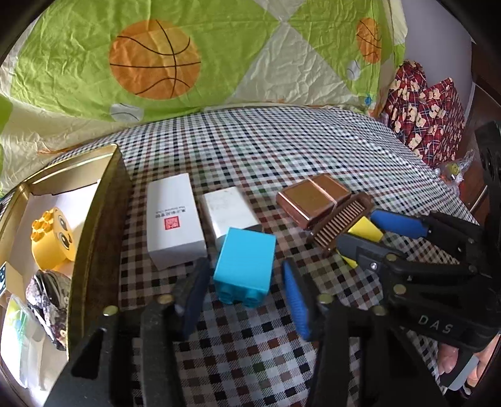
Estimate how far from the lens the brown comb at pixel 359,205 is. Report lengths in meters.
About 0.172 meters from the camera.
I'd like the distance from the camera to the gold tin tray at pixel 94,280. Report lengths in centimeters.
It's about 8.5 centimeters away.
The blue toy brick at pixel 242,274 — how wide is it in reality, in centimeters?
Somewhere near 3.0 centimeters.
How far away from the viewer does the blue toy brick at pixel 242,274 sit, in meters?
0.099 meters.
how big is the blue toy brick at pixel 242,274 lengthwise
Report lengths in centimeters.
4.4 centimeters, roughly.
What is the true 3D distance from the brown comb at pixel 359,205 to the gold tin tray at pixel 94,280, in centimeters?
Around 23.3 centimeters.
